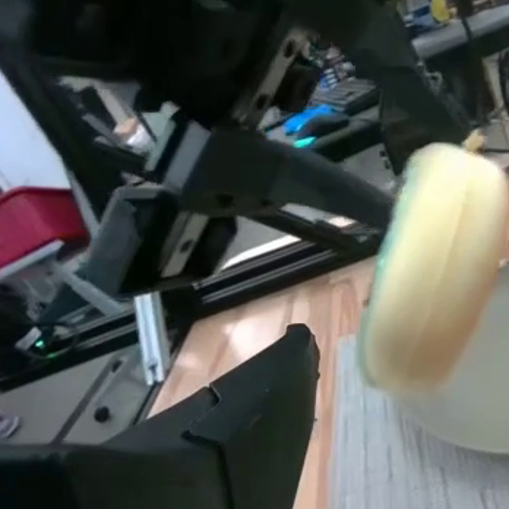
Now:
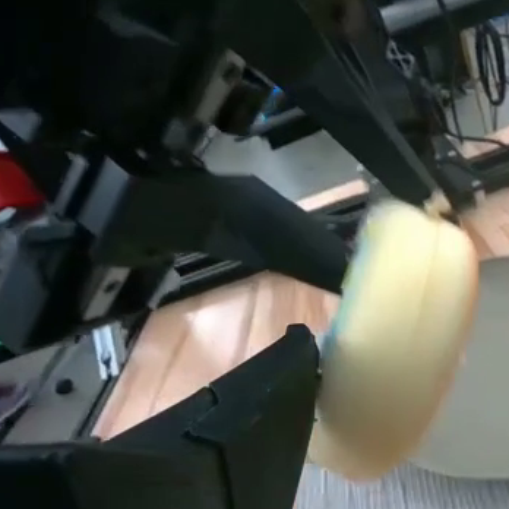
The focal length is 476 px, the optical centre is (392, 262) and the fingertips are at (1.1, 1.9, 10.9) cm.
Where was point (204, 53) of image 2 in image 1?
[272, 28]
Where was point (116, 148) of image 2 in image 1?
[203, 114]
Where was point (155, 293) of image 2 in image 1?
[218, 264]
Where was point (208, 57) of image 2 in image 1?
[275, 32]
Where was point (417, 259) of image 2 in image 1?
[454, 189]
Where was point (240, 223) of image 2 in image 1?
[303, 172]
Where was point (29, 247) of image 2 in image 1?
[126, 202]
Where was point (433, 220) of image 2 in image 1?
[470, 153]
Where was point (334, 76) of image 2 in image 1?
[384, 35]
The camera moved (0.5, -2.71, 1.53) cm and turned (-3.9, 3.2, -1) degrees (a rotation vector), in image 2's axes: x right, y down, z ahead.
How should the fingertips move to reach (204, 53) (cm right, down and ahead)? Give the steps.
In image 1: (272, 28)
Lens distortion: small
Without the rotation = (272, 28) rotated by (3.9, -3.2, 1) degrees = (243, -20)
Parallax in y = -20 - 53 = -73 px
Pixels from centre = -20 - 262 = -282 px
Depth = (focal length * move down - pixels from centre * move ahead) / parallax = (476 * (-2.71) - (-282) * 1.53) / (-73) = (-1289.96 - (-431.46)) / (-73) = -858.5 / (-73) = 11.8 cm
Right of the camera = (x - centre x) * depth / focal length = (204 - 392) * 11.8 / 476 = -4.7 cm
Down from the camera = (y - centre y) * depth / focal length = (53 - 262) * 11.8 / 476 = -5.2 cm
Offset = (right, down, depth) - fingertips = (-4.7, -5.2, 11.8) - (1.1, 1.9, 10.9) = (-5.8, -7.1, 0.9) cm
Between the fingers? no
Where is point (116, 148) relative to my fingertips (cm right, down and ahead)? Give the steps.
In image 1: (203, 114)
Lens distortion: small
Without the rotation = (203, 114) rotated by (3.9, -3.2, 1) degrees = (169, 70)
Parallax in y = 70 - 148 = -78 px
Pixels from centre = 70 - 262 = -192 px
Depth = (focal length * move down - pixels from centre * move ahead) / parallax = (476 * (-2.71) - (-192) * 1.53) / (-78) = (-1289.96 - (-293.76)) / (-78) = -996.2 / (-78) = 12.8 cm
Right of the camera = (x - centre x) * depth / focal length = (116 - 392) * 12.8 / 476 = -7.4 cm
Down from the camera = (y - centre y) * depth / focal length = (148 - 262) * 12.8 / 476 = -3.1 cm
Offset = (right, down, depth) - fingertips = (-7.4, -3.1, 12.8) - (1.1, 1.9, 10.9) = (-8.5, -5.0, 1.9) cm
Between the fingers? no
